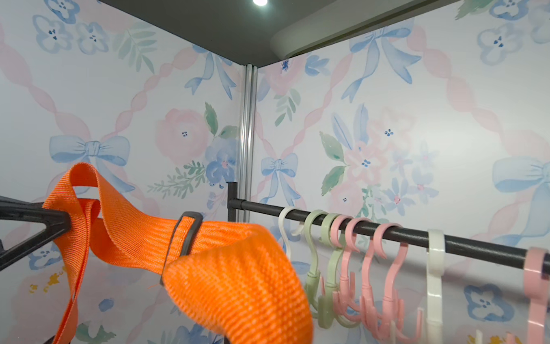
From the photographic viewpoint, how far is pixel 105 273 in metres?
0.608

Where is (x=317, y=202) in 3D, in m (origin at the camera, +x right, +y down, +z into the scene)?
(0.105, 0.072, 0.673)

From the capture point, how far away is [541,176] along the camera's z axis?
1.281ft

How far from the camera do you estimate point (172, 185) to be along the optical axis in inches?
27.84

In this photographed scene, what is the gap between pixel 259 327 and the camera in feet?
0.247

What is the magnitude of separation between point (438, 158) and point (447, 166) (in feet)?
0.071

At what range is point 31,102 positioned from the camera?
50.9 centimetres

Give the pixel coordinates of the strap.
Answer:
(244, 285)

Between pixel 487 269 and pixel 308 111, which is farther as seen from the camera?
pixel 308 111

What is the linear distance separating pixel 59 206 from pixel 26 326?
48.3 cm

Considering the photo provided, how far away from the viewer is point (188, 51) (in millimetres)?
718

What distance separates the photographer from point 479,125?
45.0cm

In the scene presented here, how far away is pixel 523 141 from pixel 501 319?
0.841ft

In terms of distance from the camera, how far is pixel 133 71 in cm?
62.7

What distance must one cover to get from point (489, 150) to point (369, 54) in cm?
30.1

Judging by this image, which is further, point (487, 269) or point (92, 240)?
point (487, 269)

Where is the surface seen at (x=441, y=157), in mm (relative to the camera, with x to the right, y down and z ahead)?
(301, -24, 486)

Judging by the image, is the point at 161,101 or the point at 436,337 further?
the point at 161,101
